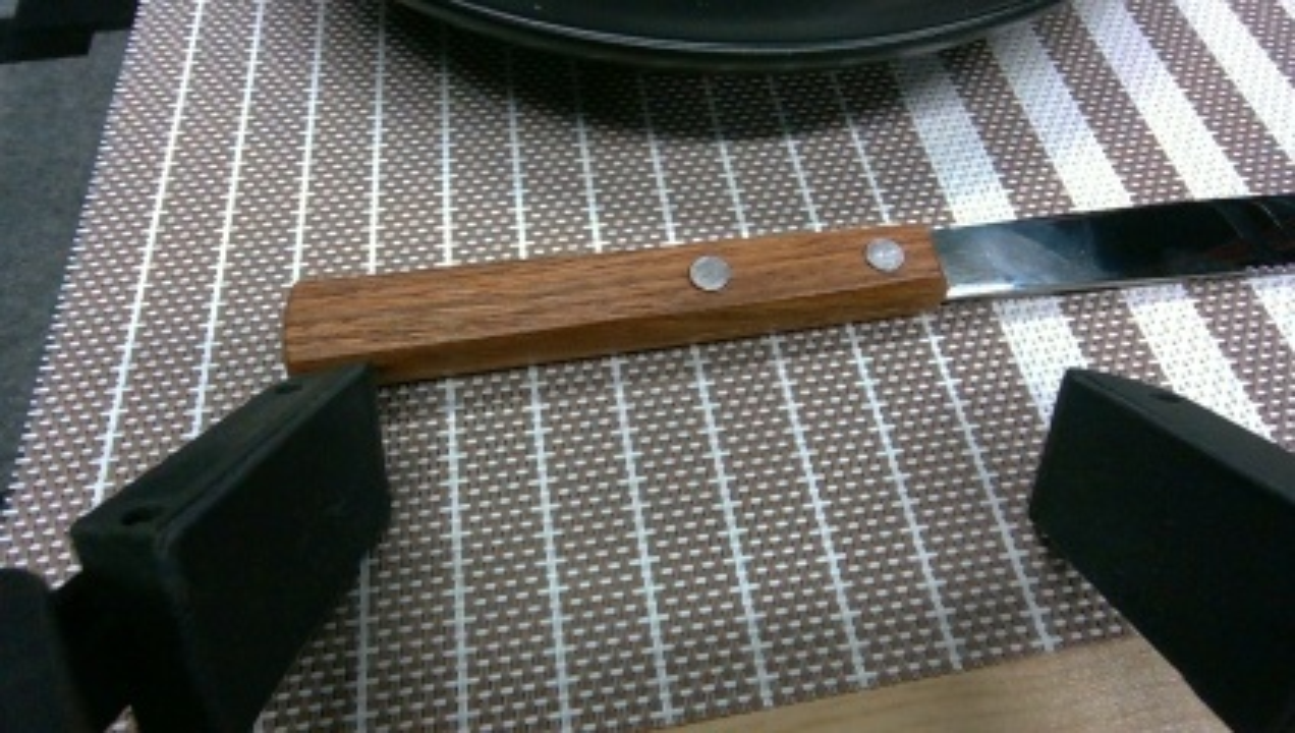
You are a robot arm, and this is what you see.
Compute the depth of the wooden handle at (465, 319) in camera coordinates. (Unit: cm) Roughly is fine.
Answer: 10 centimeters.
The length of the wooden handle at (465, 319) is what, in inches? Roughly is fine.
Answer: 4 inches.
